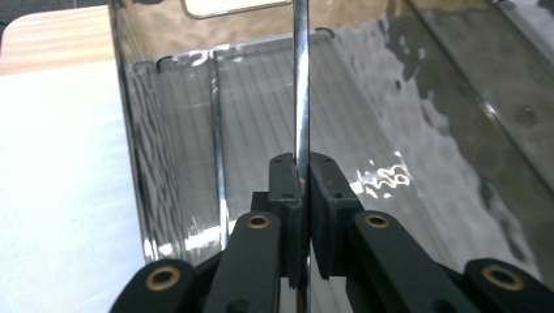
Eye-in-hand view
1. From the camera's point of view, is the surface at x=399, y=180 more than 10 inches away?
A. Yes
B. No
B
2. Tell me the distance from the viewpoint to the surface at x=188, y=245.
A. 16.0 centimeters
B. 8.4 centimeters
A
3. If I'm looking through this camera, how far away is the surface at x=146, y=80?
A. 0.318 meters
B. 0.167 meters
B
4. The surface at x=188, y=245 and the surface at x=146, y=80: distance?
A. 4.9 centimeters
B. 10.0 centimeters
B
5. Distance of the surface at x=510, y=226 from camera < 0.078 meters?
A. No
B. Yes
A
